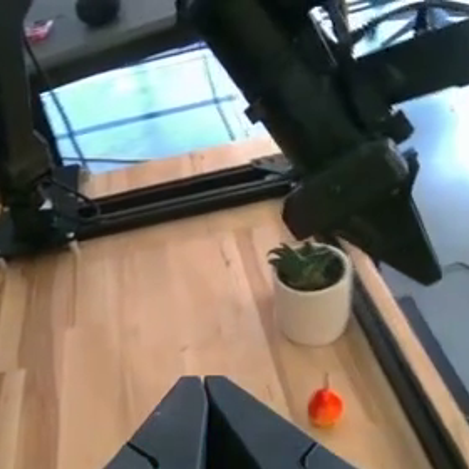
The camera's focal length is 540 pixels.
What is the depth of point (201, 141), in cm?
274.5
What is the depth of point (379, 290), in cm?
57.5
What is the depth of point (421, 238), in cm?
30.2
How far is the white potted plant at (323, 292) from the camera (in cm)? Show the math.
Real size ≈ 7.2 cm
Edge pixels: (275, 298), (351, 289)
Size in the image = √((351 − 275)² + (298 − 289)²) = 77 px
Depth = focal length × real size ÷ size in the image = 540 × 7.2 ÷ 77 = 50.5 cm
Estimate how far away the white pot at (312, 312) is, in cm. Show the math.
Real size ≈ 7.2 cm
Edge pixels: (275, 296), (350, 296)
Size in the image = 350 − 275 = 75 px
Depth = focal length × real size ÷ size in the image = 540 × 7.2 ÷ 75 = 51.8 cm
